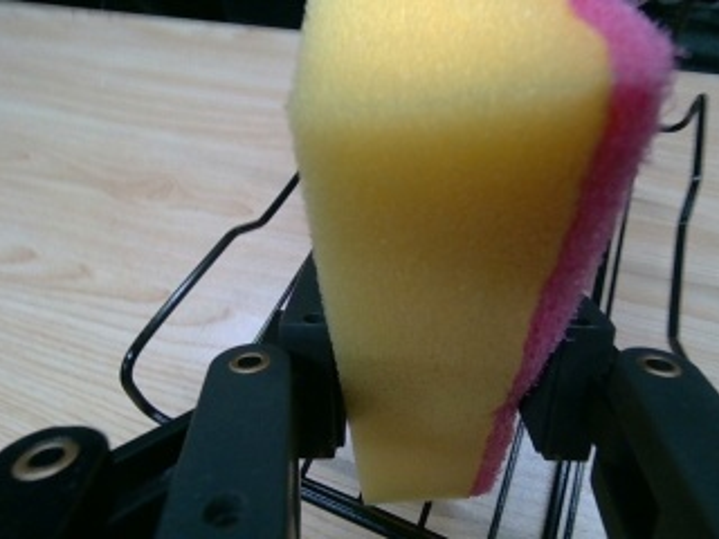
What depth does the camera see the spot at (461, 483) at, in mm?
89
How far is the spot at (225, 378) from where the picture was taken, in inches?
2.7
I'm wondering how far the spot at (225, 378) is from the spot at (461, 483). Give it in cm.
4.9
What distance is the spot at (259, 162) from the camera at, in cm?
28.0
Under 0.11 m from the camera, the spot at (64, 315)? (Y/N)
N
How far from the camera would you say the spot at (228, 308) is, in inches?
8.6
